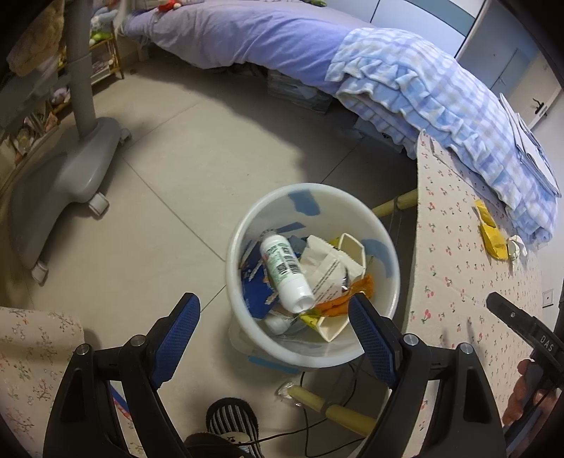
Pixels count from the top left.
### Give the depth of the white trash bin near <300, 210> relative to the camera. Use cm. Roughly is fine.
27 cm.

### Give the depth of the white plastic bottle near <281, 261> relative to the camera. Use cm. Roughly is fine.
24 cm.

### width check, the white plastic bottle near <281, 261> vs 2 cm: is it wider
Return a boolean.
true

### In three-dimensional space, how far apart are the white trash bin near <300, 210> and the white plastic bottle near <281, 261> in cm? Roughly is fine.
~7 cm

